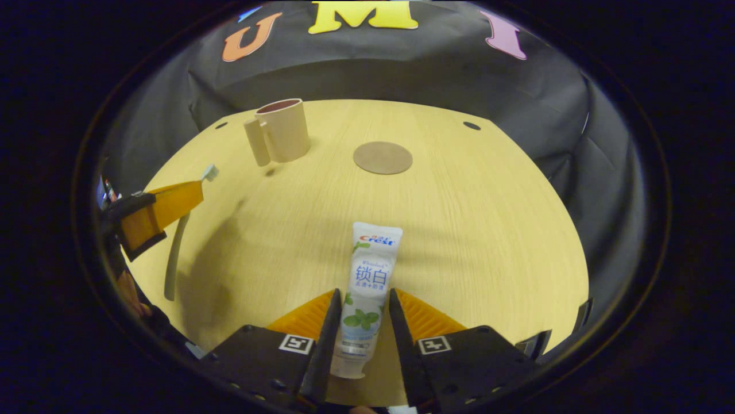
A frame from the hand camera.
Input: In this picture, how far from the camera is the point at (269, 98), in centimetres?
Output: Roughly 46.2cm.
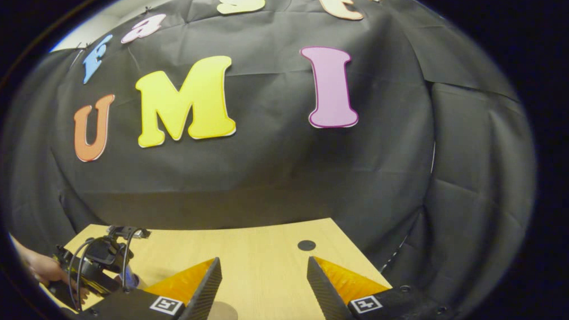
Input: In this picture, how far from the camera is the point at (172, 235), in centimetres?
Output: Roughly 44.4cm.
